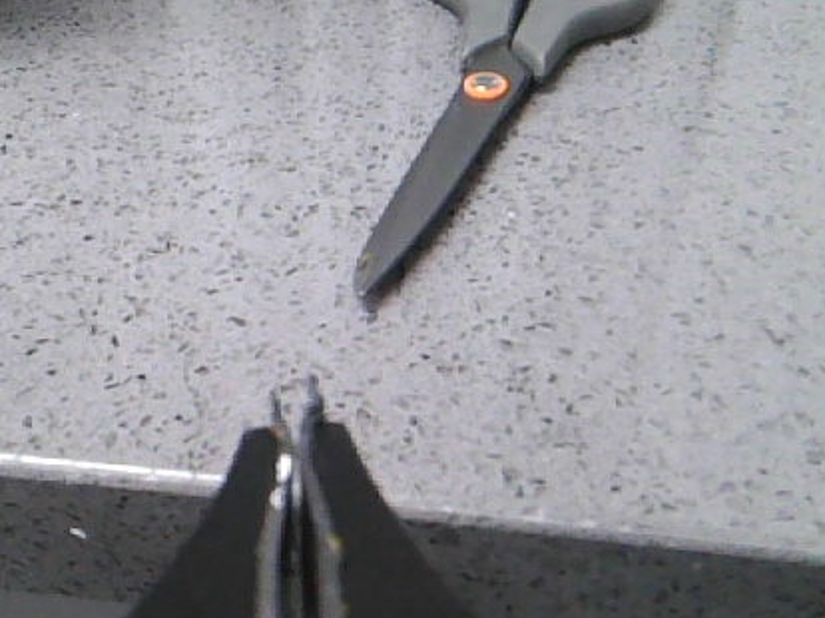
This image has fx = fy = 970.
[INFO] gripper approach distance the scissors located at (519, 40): 16.9 centimeters
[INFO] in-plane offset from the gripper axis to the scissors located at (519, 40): right 6.3 centimeters, up 2.6 centimeters
